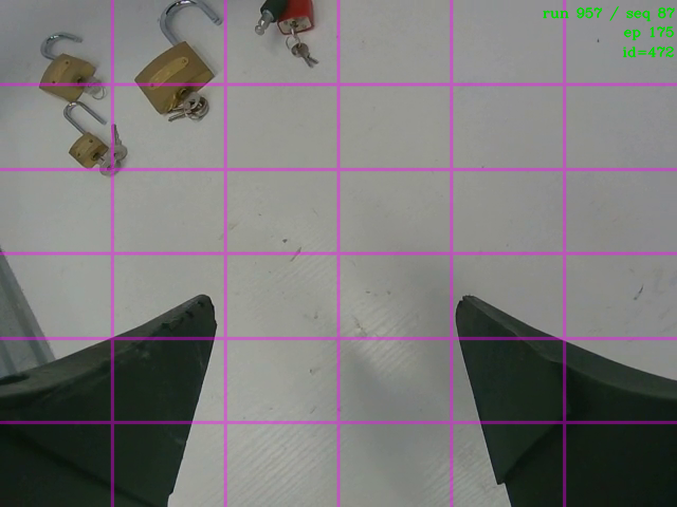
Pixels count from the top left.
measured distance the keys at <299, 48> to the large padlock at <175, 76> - 13 centimetres
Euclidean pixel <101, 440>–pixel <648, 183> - 38 centimetres
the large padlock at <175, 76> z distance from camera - 40 centimetres
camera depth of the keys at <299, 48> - 40 centimetres
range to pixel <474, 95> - 36 centimetres
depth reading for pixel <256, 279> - 36 centimetres
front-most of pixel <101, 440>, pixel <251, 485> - pixel <101, 440>
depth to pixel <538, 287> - 31 centimetres
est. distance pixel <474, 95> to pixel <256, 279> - 25 centimetres
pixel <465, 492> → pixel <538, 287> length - 16 centimetres
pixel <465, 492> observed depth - 29 centimetres
